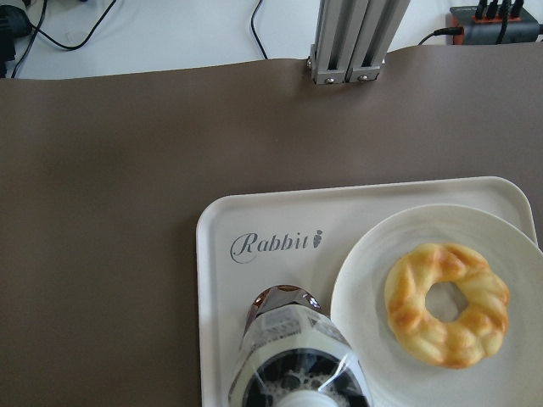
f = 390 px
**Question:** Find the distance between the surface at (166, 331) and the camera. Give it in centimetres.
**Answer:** 36

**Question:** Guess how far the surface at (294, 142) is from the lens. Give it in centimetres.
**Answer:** 39

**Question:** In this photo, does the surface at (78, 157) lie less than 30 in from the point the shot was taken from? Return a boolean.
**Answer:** true

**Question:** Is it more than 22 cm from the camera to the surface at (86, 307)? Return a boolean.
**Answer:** true

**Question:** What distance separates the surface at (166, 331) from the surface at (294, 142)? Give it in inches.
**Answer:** 8

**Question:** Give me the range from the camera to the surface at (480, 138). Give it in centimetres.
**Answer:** 38

